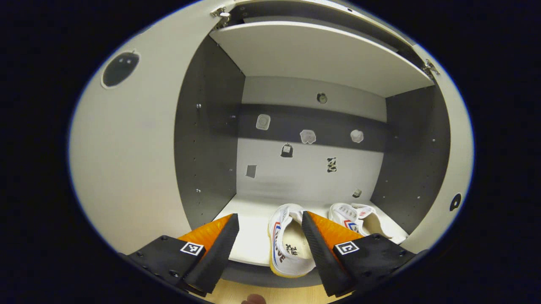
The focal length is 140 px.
Input: Could you estimate how far the spot at pixel (x=314, y=172) is from the camera?
(A) 0.584 m
(B) 0.386 m
Output: B
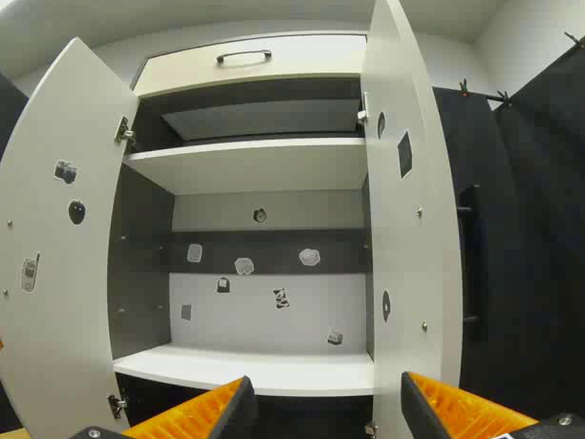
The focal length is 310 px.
Input: Could you estimate how far the spot at pixel (x=184, y=87) is from the camera?
(A) 1.068 m
(B) 0.552 m
(C) 2.069 m
Output: B
